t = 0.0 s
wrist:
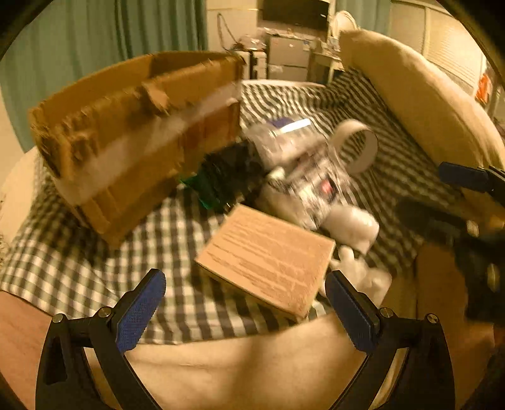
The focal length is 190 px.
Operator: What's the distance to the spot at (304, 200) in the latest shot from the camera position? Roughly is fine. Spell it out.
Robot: Seventeen centimetres
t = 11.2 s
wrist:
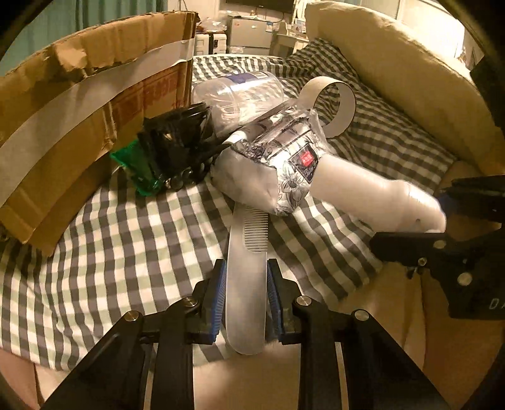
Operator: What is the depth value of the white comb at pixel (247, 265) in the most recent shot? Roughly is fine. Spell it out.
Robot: Twelve centimetres
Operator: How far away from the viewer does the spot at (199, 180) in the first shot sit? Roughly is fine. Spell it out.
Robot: Twenty-one centimetres
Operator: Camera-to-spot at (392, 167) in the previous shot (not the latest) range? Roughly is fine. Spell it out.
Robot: Twenty-two centimetres
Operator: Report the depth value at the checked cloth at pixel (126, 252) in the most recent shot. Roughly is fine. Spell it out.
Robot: Thirteen centimetres
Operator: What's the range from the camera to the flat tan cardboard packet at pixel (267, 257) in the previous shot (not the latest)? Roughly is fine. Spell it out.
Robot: Sixteen centimetres
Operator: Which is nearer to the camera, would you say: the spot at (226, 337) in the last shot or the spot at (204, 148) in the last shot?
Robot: The spot at (226, 337) in the last shot
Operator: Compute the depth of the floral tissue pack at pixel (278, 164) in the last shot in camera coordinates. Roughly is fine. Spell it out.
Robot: Eleven centimetres
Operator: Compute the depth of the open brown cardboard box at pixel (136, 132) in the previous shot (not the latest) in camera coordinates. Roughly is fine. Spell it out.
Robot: Thirteen centimetres
